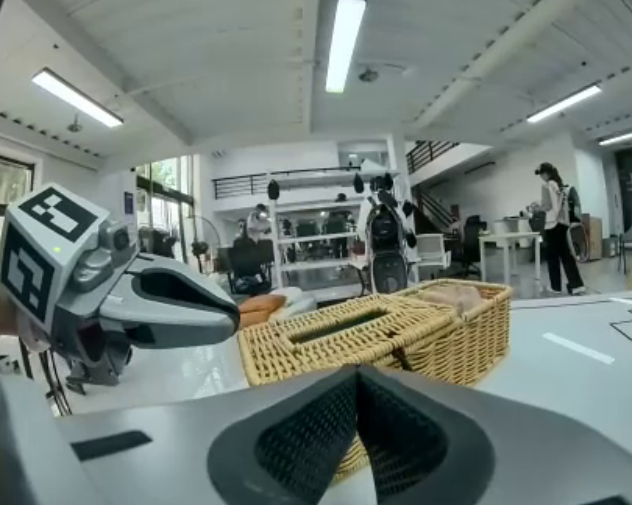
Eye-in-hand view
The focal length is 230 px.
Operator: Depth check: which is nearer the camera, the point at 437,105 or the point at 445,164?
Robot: point at 437,105
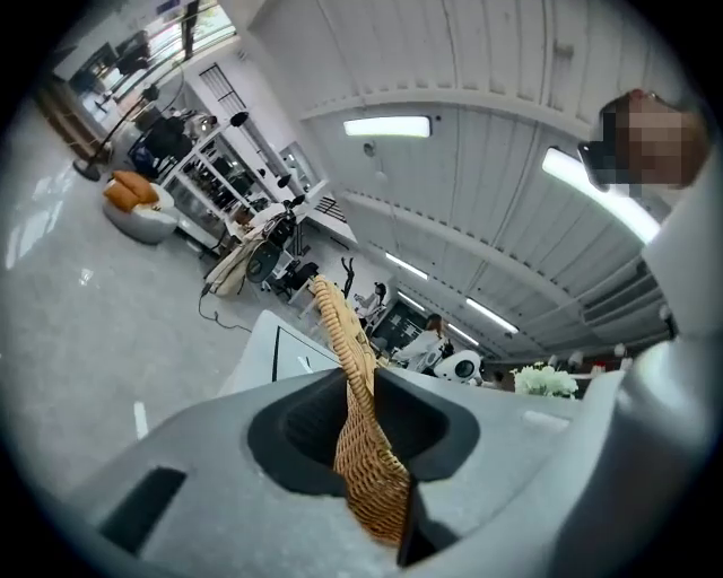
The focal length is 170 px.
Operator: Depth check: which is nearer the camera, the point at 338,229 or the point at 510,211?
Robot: point at 510,211
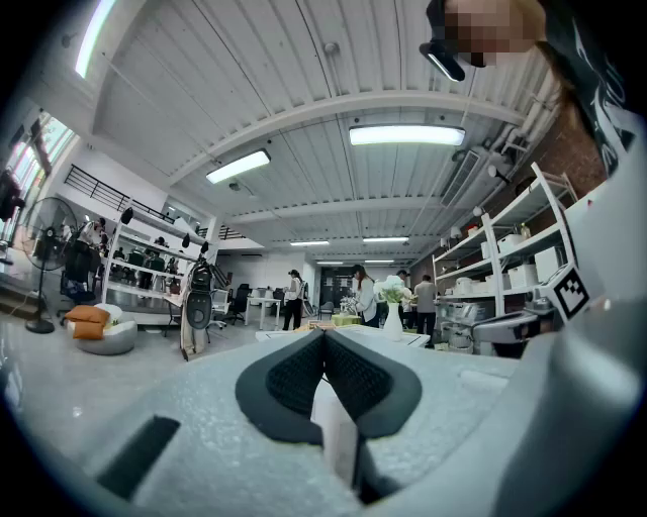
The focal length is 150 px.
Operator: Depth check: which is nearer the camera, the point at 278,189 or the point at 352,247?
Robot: point at 278,189
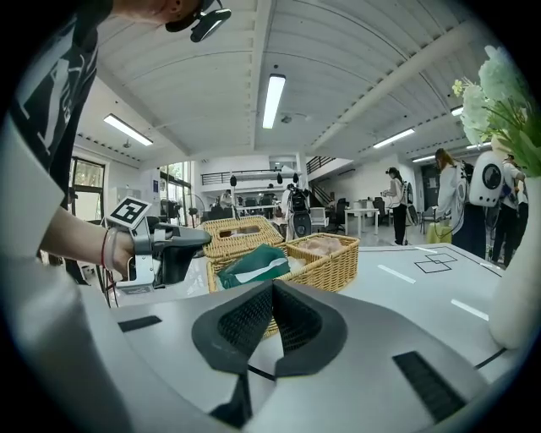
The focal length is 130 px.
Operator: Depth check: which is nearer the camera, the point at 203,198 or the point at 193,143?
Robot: point at 193,143
